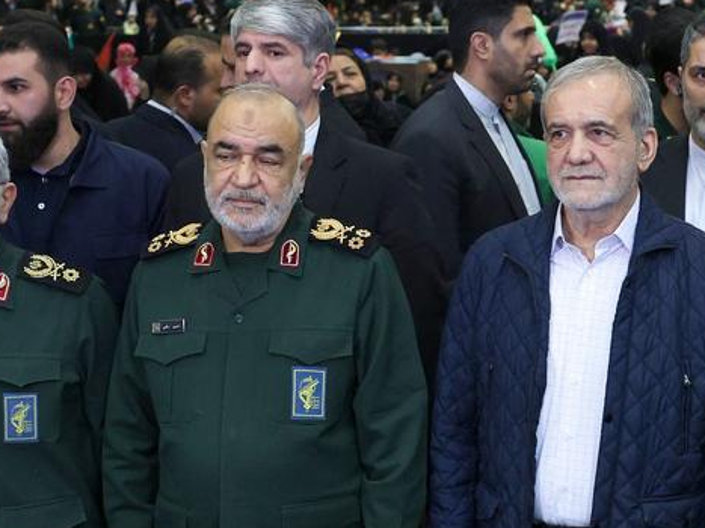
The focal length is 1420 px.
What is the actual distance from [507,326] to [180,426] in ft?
2.86

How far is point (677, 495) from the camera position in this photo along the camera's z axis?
350 cm

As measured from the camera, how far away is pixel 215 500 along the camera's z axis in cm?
355

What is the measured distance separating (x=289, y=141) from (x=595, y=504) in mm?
1193

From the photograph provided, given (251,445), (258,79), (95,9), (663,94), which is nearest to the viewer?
(251,445)

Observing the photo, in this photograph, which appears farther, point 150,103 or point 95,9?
point 95,9

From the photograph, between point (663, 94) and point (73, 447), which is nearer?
point (73, 447)

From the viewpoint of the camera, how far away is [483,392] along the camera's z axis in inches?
145

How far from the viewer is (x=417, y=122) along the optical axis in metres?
4.97

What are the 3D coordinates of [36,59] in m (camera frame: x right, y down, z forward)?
(-1.06, -0.69, 4.75)

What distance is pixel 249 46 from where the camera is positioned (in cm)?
442

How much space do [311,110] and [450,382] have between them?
3.75 feet

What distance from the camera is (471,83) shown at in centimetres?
527

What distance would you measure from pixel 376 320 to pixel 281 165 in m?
0.47

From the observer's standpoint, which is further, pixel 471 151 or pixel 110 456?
pixel 471 151

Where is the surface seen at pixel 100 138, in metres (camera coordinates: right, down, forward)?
(-0.86, -0.43, 4.83)

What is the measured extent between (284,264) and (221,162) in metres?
0.31

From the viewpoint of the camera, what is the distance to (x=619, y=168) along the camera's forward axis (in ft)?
11.9

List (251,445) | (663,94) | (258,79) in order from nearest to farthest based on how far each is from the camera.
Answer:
(251,445) → (258,79) → (663,94)

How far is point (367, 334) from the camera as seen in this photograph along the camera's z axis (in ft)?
11.9

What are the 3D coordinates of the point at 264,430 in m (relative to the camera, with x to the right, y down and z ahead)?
(-0.22, 0.42, 3.55)

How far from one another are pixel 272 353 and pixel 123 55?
40.5 ft

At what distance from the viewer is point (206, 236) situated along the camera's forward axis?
3779 millimetres
